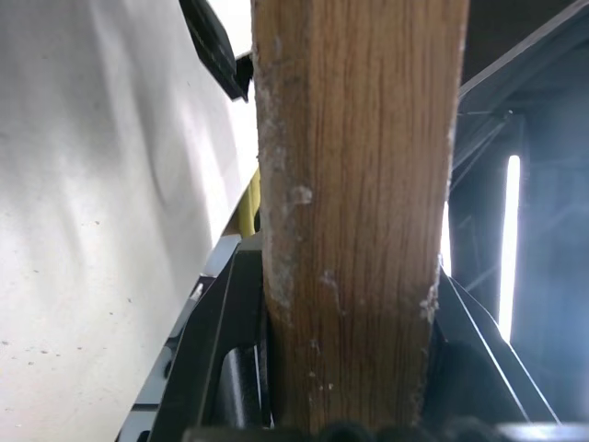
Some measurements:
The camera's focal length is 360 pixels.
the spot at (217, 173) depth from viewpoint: 348 millimeters.
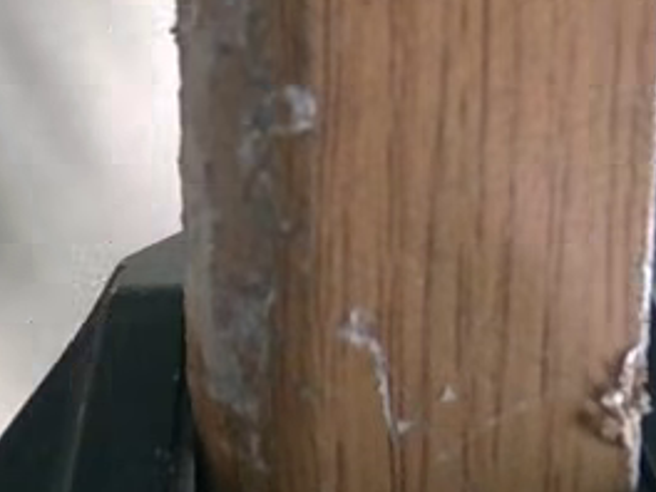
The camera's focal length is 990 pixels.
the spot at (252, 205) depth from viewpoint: 57 millimeters.
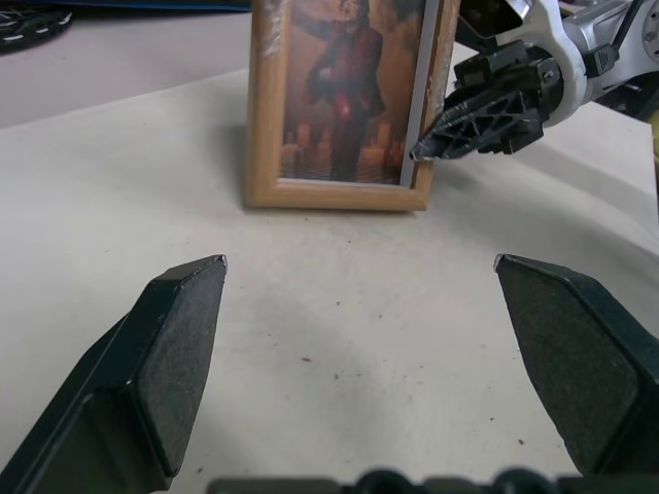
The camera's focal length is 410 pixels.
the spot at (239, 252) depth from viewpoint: 209 millimeters.
